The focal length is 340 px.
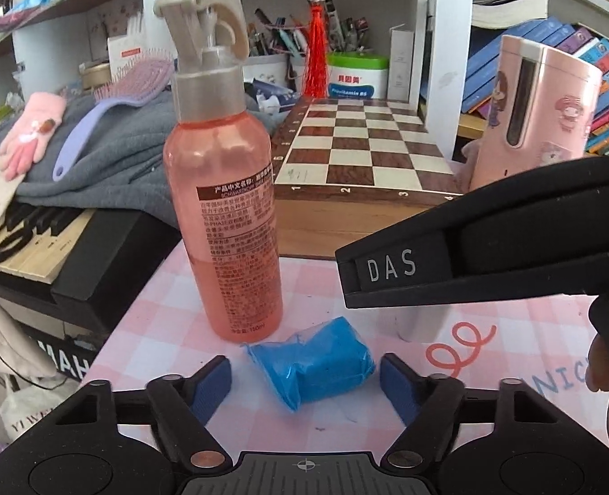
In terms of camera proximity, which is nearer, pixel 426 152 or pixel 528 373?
pixel 528 373

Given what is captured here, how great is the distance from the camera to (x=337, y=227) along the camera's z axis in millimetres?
208

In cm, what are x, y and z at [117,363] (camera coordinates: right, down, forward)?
(-10.5, 6.2, 16.0)

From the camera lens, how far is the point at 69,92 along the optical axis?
0.598 metres

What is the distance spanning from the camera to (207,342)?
173 mm

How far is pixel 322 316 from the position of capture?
0.612ft

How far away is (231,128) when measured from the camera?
0.369ft

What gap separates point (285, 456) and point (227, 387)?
0.083m

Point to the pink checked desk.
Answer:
(162,325)

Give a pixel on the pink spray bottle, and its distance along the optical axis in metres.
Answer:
(228,221), 0.126 metres

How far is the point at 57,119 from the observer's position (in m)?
0.339

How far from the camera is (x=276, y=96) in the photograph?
1.568ft

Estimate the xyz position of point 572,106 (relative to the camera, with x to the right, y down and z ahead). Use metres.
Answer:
(0.172, -0.098, 0.153)

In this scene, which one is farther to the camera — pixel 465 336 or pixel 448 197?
pixel 448 197

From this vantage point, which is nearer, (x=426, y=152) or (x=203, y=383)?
(x=203, y=383)

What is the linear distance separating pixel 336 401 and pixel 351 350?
0.027 m

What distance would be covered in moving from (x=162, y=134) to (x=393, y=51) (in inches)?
12.13

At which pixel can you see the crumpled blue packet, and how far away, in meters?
(313, 370), 0.136 meters

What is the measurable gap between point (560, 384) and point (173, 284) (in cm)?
25.0

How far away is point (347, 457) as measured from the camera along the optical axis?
57 millimetres
